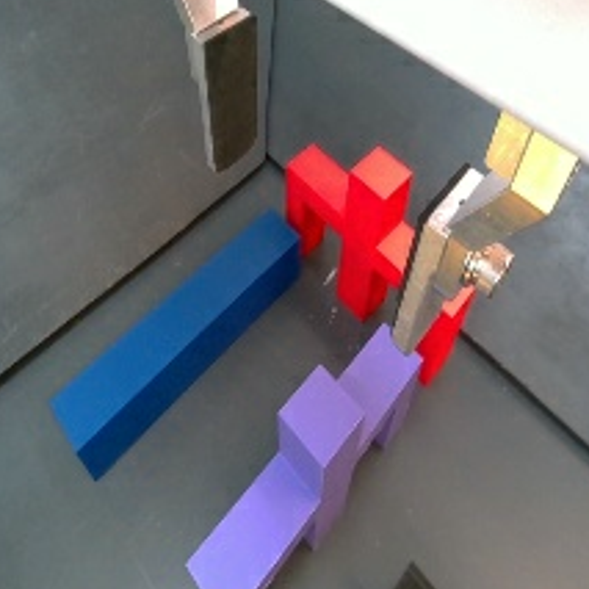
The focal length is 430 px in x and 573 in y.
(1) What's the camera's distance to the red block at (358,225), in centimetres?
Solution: 30.8 cm
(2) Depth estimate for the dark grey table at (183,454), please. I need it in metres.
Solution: 0.298 m
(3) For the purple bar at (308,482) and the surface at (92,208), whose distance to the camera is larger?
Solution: The surface at (92,208)
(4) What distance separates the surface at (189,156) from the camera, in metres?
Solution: 0.393 m
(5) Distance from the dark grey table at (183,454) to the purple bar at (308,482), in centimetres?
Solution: 11.7 cm
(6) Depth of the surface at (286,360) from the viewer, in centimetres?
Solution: 33.7 cm
